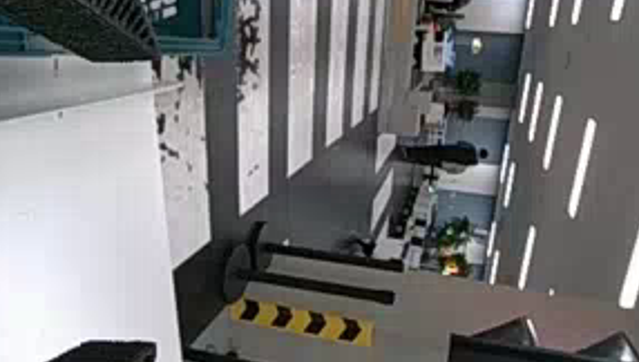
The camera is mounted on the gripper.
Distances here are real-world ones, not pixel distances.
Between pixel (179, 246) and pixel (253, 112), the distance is 0.9m.
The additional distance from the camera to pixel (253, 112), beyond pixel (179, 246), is 0.6m.
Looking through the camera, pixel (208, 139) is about 2.3m away.
